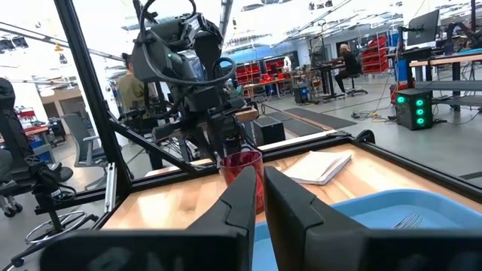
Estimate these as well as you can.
Would you agree or disagree that, from the camera's view, the fork near (x=410, y=222) is not on the gripper's right? Answer: Disagree.
From the camera's view, does putting your hand on the right side of the fork near (x=410, y=222) and pushing move the fork near (x=410, y=222) toward the dark red cup near (x=239, y=160)? Answer: Yes.
